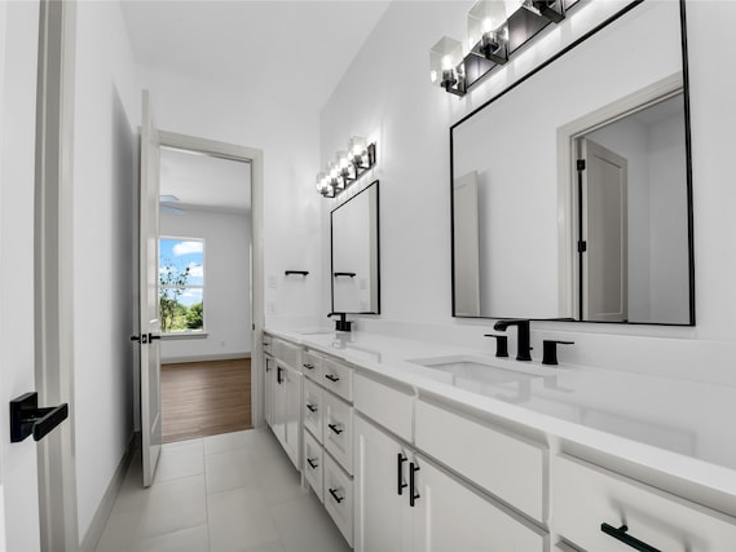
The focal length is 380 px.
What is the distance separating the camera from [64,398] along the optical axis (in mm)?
1094

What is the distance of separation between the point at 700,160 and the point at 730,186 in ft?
0.31

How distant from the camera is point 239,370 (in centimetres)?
577

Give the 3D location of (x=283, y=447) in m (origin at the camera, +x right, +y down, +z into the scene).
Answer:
(-0.56, 1.15, 2.55)

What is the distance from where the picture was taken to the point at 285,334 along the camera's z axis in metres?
2.49

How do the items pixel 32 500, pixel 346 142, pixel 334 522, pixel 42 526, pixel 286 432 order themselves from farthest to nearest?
1. pixel 346 142
2. pixel 286 432
3. pixel 334 522
4. pixel 42 526
5. pixel 32 500

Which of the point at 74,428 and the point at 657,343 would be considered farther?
the point at 74,428

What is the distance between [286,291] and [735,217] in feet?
9.67

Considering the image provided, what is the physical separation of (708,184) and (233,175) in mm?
5023

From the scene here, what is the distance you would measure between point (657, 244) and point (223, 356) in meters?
6.97

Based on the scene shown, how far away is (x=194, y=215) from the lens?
6.79m

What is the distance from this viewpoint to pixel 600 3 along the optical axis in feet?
3.71

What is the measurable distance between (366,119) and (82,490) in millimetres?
2529

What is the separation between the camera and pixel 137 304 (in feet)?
9.33

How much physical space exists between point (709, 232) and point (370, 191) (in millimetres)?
1905

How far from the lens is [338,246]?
3083mm

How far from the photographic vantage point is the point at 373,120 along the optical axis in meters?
2.58

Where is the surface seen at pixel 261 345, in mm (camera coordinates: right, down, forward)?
(-887, 587, 3206)

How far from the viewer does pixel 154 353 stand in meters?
2.53

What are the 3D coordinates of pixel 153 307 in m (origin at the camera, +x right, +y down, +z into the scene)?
(-1.39, 0.20, 2.51)

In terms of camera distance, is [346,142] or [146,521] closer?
[146,521]

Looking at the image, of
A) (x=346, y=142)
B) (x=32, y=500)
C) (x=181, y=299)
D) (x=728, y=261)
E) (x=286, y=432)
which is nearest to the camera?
(x=32, y=500)

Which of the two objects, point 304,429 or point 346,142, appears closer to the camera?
point 304,429
